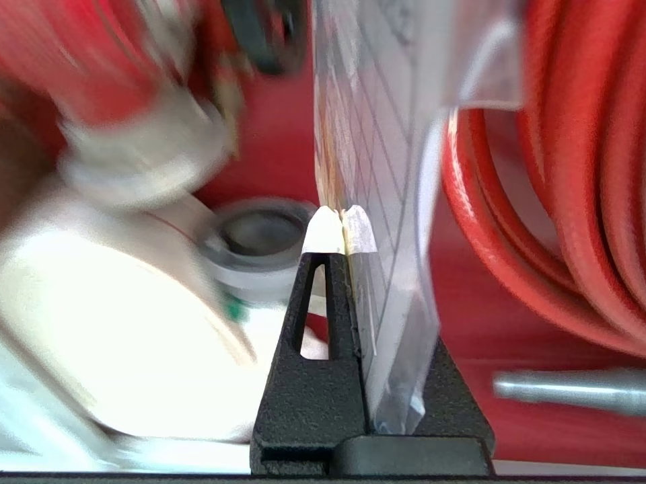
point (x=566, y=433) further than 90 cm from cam no
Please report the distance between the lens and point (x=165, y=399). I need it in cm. 40.3 cm
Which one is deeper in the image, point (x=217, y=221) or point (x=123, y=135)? point (x=217, y=221)
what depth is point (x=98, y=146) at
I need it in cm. 23.7 cm
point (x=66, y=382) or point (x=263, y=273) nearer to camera point (x=263, y=273)
